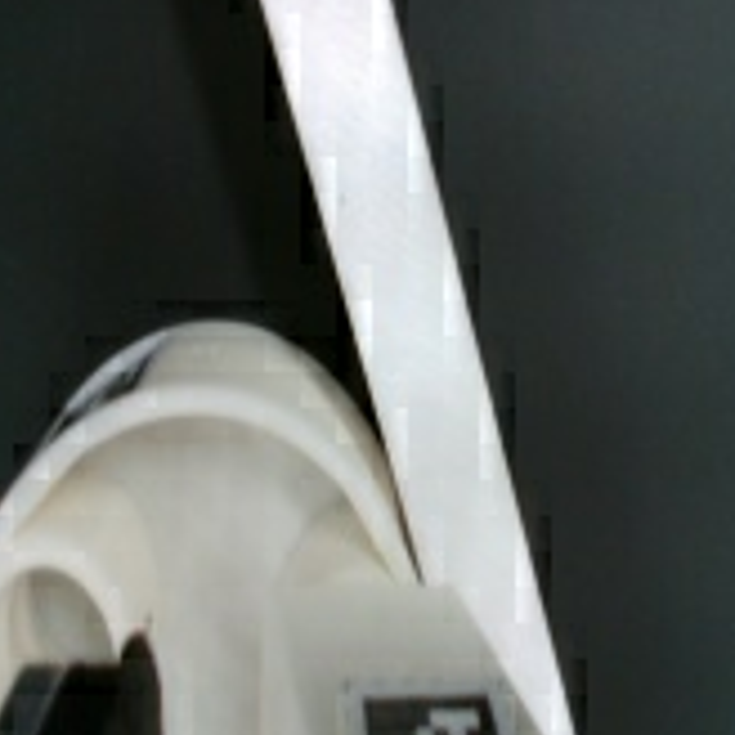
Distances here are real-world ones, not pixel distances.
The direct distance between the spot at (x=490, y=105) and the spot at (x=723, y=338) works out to 6.8 cm.
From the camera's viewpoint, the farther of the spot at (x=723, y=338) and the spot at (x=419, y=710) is the spot at (x=723, y=338).
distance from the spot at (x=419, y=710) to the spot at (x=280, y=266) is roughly 6.8 cm
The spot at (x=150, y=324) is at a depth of 15.7 cm.
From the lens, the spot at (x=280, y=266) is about 15.8 cm away.
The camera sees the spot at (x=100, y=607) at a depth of 14.3 cm.
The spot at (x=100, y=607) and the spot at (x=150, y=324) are 3.5 cm apart.
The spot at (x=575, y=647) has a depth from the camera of 17.8 cm.
